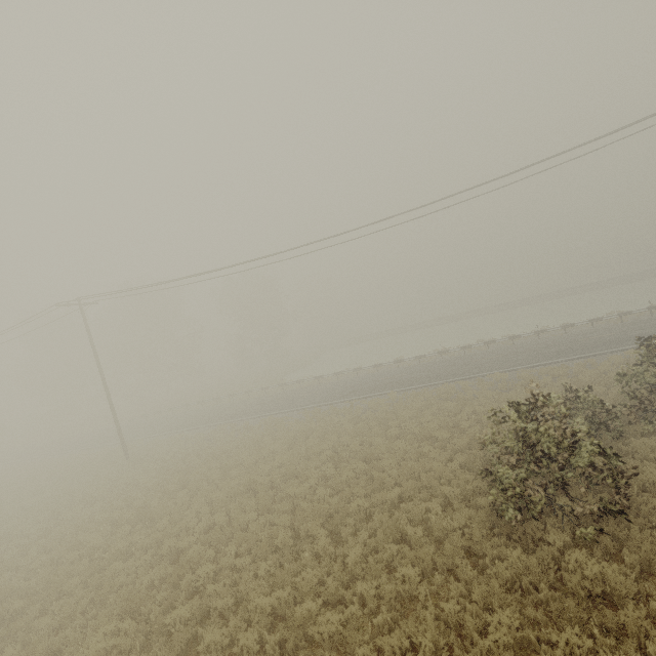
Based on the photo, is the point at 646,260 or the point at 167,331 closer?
the point at 167,331

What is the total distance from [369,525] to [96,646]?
7333 mm

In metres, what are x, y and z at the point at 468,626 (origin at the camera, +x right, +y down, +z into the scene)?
(2.79, 5.91, 6.49)

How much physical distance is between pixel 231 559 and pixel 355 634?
184 inches

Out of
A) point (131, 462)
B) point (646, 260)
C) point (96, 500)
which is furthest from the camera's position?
point (646, 260)

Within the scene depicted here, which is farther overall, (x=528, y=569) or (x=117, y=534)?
(x=117, y=534)

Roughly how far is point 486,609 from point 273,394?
2814 centimetres

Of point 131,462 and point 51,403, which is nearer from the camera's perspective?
point 131,462

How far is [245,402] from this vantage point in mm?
32688

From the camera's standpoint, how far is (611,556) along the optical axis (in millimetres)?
7457

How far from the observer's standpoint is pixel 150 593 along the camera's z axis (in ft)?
30.3

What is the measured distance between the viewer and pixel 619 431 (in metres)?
11.2

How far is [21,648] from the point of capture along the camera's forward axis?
9.02m

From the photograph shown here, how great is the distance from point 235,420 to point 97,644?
19.3 metres

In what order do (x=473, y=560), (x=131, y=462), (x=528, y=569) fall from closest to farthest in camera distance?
1. (x=528, y=569)
2. (x=473, y=560)
3. (x=131, y=462)

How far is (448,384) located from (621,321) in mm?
16460

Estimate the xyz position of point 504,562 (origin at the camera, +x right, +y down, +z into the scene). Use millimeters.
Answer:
(3988, 5283, 7398)

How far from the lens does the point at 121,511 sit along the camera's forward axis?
1491cm

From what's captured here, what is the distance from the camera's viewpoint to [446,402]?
1834 cm

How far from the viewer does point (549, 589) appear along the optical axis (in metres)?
7.06
